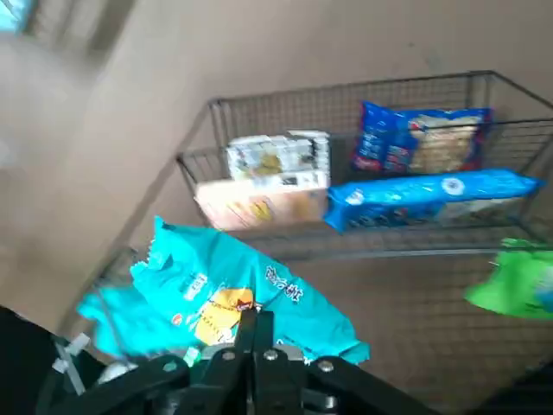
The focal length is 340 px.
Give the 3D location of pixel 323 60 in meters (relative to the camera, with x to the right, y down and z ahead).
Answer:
(0.071, -0.231, 0.517)

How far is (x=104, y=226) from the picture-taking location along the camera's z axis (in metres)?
0.667

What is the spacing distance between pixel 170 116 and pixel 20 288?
0.550m

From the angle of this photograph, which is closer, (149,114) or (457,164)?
(457,164)

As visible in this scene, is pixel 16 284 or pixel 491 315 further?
pixel 16 284

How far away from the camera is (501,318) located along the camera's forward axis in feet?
2.145

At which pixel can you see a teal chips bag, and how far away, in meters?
[233, 290], 0.158 meters

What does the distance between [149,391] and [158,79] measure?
0.555 metres

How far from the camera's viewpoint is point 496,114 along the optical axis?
20.38 inches

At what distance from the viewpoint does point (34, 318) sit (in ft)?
2.550

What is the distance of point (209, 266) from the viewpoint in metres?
0.163

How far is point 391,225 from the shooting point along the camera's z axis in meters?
0.410

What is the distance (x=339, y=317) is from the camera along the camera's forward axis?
0.520 ft

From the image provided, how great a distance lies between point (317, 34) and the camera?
504 mm

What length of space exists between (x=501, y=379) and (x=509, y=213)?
51.3 centimetres

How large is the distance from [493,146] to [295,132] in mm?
321

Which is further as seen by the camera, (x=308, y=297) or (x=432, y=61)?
(x=432, y=61)

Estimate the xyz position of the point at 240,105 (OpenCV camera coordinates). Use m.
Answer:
(-0.061, -0.170, 0.553)
